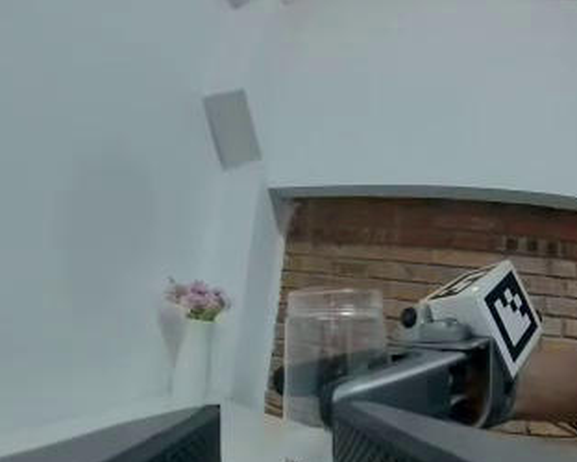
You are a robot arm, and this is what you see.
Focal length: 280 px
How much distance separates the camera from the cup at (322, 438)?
~12.6 cm
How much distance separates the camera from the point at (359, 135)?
~82.3 cm
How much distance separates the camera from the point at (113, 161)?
~55.1 cm
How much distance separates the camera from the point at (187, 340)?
~60.1 cm
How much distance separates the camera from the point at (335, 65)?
~93.0 cm
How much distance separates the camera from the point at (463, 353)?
~14.6 cm
